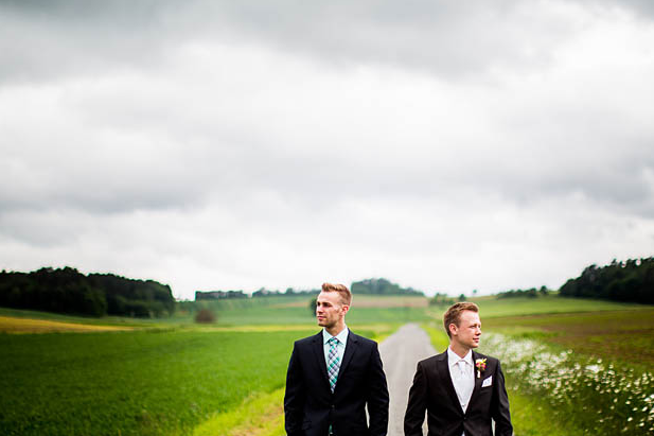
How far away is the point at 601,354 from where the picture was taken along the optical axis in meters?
25.0

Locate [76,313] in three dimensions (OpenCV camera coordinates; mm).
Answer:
(-36379, 14069, 76587)

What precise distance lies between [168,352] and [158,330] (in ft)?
110

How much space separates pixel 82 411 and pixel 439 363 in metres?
16.3

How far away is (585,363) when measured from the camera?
17.7m

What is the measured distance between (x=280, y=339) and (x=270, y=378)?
29235 mm

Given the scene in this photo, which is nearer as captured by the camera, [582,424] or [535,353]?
[582,424]

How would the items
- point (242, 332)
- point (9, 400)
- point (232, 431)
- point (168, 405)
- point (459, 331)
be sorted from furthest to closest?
point (242, 332) > point (9, 400) > point (168, 405) > point (232, 431) > point (459, 331)

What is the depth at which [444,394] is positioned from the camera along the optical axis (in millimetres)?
4215

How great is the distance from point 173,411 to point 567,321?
217 feet

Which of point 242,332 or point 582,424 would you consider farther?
point 242,332

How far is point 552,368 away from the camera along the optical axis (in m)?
16.5

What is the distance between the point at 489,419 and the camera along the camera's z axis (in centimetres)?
423

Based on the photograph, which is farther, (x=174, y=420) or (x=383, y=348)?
(x=383, y=348)

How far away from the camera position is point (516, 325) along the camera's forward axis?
6750 cm

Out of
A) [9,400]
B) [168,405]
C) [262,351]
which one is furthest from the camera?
[262,351]

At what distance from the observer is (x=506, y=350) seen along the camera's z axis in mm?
26270

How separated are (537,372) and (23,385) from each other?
21.9 metres

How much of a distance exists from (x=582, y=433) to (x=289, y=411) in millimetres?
8653

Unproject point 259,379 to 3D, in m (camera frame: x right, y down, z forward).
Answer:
(-2.81, 6.93, 21.64)

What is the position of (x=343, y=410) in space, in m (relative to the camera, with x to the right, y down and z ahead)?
(0.17, 1.71, 4.42)

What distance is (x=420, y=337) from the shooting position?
52920mm

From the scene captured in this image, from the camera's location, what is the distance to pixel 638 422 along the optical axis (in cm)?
976
